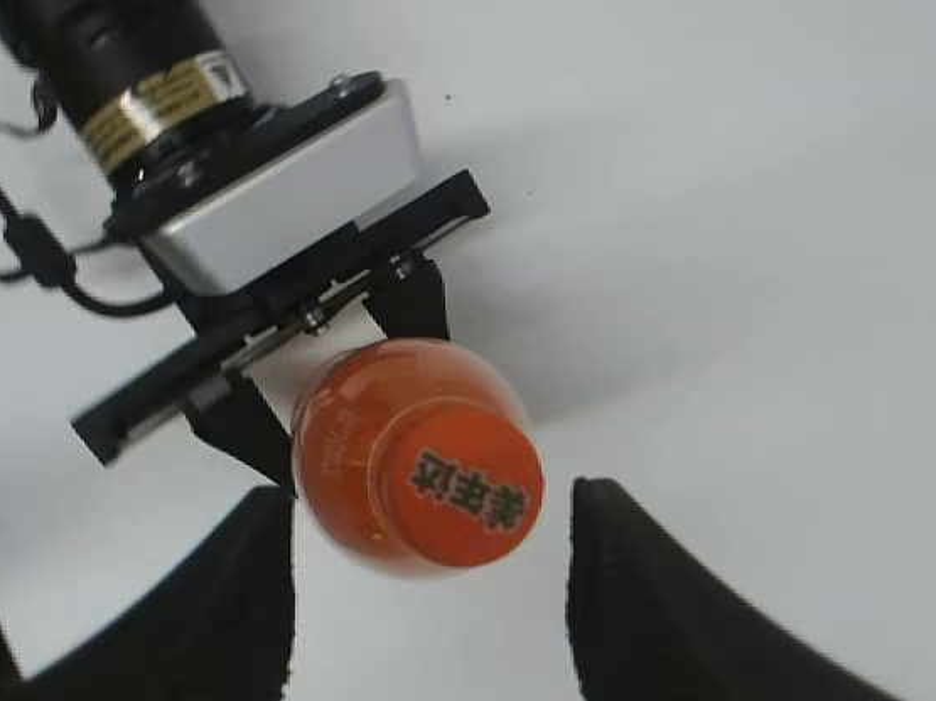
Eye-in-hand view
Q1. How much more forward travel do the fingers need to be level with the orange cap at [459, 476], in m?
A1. Looks like 0.027 metres.

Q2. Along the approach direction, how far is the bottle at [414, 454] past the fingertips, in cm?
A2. Around 2.9 centimetres forward.

